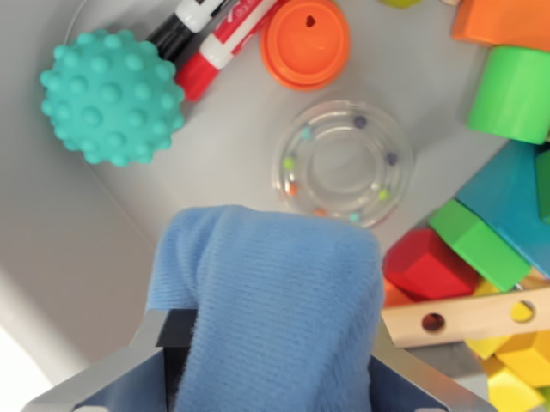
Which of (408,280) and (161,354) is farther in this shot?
(408,280)

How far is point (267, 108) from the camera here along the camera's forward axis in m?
0.262

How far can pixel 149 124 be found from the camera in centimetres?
21.4

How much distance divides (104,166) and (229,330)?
0.199 metres

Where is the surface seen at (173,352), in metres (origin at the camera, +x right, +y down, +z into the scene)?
(-0.023, 0.031, 0.092)

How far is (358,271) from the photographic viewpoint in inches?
3.58

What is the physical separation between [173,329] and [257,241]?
2.7 centimetres

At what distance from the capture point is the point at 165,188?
0.274 metres

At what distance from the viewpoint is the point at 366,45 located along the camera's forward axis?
0.251 m

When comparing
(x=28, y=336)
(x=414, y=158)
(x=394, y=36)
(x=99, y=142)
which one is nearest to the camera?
(x=28, y=336)

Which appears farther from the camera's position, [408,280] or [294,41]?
[408,280]

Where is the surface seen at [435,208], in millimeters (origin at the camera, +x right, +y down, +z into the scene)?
(99, 1, 282)

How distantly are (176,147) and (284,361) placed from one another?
208 millimetres

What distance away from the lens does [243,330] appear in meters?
0.087

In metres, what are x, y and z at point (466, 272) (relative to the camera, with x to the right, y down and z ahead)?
(0.112, 0.039, 0.264)

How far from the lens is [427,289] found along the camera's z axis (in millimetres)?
262

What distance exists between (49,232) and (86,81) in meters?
0.072

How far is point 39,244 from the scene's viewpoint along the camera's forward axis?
7.82 inches

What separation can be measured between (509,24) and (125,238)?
0.240 meters

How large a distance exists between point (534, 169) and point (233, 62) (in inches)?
7.29

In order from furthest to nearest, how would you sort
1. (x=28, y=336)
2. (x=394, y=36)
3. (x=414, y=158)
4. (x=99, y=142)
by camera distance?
(x=414, y=158) → (x=394, y=36) → (x=99, y=142) → (x=28, y=336)

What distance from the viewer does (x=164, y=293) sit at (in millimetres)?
105
